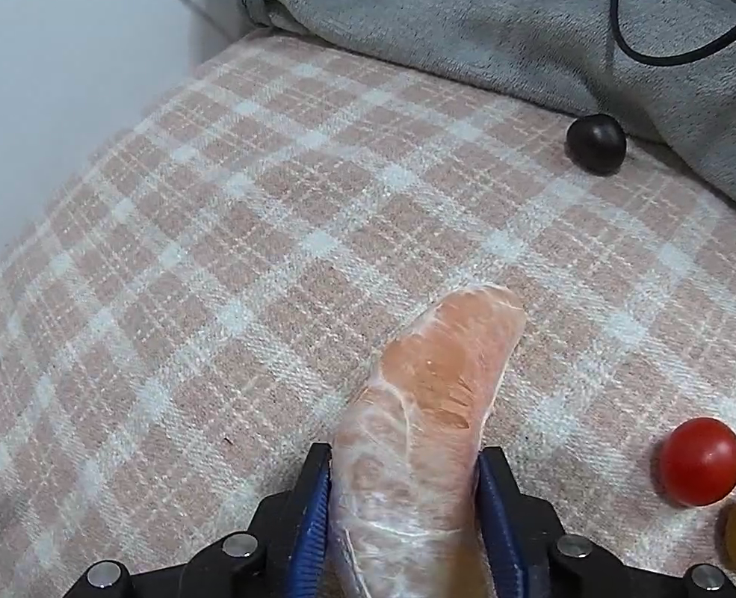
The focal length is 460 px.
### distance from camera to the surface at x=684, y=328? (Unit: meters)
About 0.125 m

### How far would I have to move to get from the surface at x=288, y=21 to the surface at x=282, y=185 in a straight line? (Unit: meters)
About 0.128 m

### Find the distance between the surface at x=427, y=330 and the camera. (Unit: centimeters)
About 12.0 cm

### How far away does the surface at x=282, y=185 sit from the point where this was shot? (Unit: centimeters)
About 17.9 cm

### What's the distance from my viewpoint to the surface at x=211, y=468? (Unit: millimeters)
About 128 mm

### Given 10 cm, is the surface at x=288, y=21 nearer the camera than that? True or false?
False

